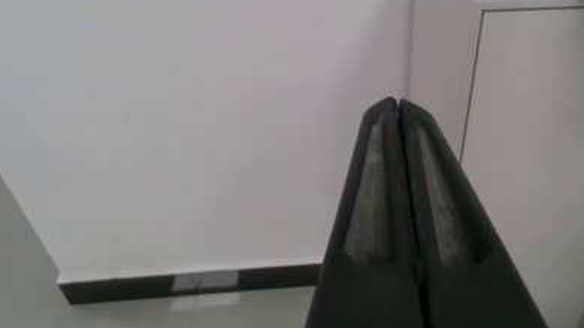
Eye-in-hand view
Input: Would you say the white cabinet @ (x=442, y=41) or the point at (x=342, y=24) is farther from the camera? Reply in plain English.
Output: The point at (x=342, y=24), by depth.
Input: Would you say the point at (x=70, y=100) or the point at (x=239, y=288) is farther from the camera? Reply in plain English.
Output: The point at (x=239, y=288), by depth.
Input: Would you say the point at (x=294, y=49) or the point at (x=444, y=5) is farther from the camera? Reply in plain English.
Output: The point at (x=294, y=49), by depth.
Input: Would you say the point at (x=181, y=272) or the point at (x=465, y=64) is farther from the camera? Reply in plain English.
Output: The point at (x=181, y=272), by depth.
